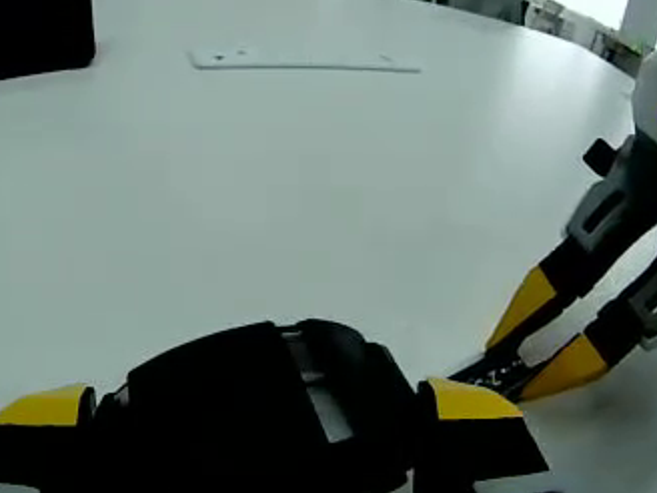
I need the actual distance from the case at x=255, y=443 to the point at x=403, y=491, not the on-screen one.
a) 227 millimetres
b) 51 millimetres
c) 108 millimetres
c)
I need the actual distance from the point at x=5, y=285 to the point at x=177, y=199, not the on-screen one.
a) 231 millimetres
b) 56 millimetres
c) 114 millimetres
d) 28 millimetres
c)
I need the actual distance from the point at x=197, y=175 to the point at x=441, y=305, not the on-screen one.
a) 252 millimetres
b) 113 millimetres
c) 76 millimetres
d) 169 millimetres
d)
I need the actual distance from the point at x=583, y=203 to the point at x=605, y=243, not the on-screen one.
a) 38 millimetres
b) 54 millimetres
c) 27 millimetres
c)
Looking at this photo, what's the depth of the case at x=255, y=443?
a) 110 millimetres
b) 47 millimetres
c) 72 millimetres
d) 167 millimetres
c)
What is the depth value of the point at x=605, y=243?
a) 127 millimetres
b) 179 millimetres
b)
